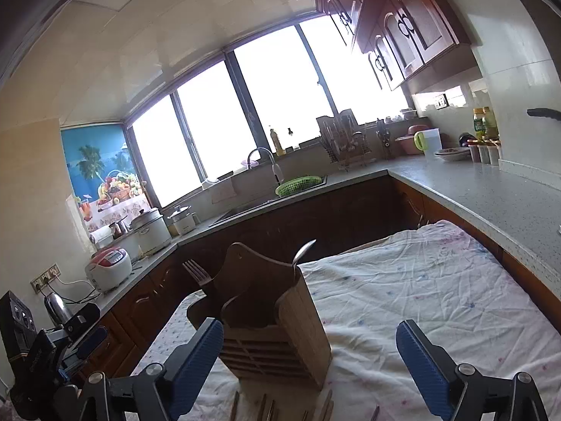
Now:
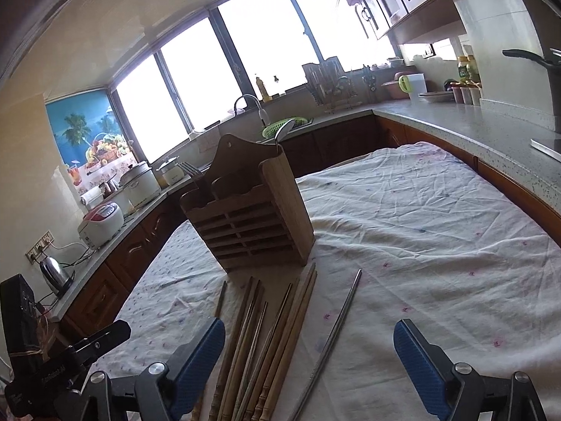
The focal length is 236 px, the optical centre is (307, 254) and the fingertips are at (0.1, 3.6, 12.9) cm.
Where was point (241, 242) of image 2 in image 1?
[254, 363]
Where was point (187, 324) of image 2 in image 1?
out of view
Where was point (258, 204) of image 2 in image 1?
[273, 342]
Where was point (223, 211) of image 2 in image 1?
[235, 337]
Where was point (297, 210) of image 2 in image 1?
[315, 338]
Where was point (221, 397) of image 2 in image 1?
out of view
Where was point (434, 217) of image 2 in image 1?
[458, 338]
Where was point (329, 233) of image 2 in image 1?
[346, 351]
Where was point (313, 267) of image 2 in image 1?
[329, 396]
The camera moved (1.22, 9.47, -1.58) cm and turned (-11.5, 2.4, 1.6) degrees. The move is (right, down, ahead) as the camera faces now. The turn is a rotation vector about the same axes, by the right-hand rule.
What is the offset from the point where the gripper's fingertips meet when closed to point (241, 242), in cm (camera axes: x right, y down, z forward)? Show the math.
In image 1: (254, 363)
Lens distortion: too large to triangulate
Estimated depth ~ 28.9 cm
Right of the camera ~ -8.4 cm
Down from the camera ~ -1.5 cm
From the fingertips = (right, down, depth) - fingertips = (-8.4, -1.5, 28.9) - (0.1, 3.6, 12.9) = (-8.5, -5.1, 16.0) cm
Between the fingers? no
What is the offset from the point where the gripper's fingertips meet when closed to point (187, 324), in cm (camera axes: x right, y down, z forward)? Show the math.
In image 1: out of view, so can't triangulate
Estimated depth ~ 27.4 cm
Right of the camera ~ -15.9 cm
Down from the camera ~ 9.3 cm
From the fingertips = (right, down, depth) - fingertips = (-15.9, 9.3, 27.4) - (0.1, 3.6, 12.9) = (-16.0, 5.7, 14.5) cm
Between the fingers? no
